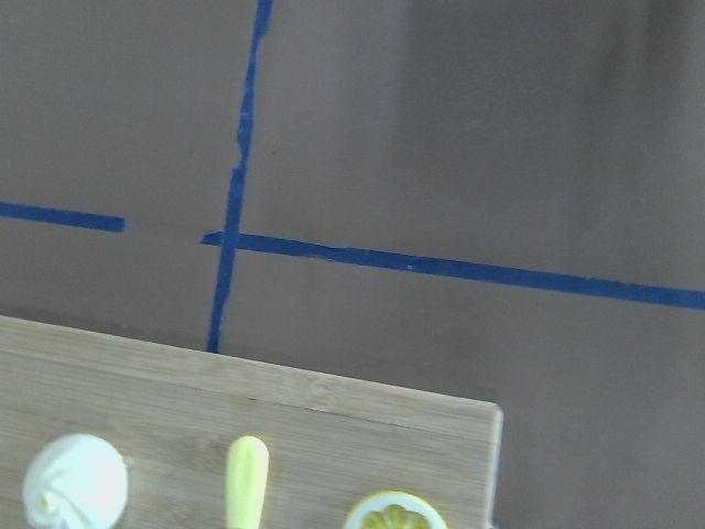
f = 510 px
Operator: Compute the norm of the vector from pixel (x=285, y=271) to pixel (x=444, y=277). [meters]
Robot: 0.096 meters
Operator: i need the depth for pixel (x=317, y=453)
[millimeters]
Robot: 282 millimeters
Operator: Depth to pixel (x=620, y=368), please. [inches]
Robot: 11.0 inches
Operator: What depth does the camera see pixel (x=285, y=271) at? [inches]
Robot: 12.3 inches
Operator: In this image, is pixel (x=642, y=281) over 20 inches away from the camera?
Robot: Nope
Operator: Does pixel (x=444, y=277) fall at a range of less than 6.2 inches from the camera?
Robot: Nope
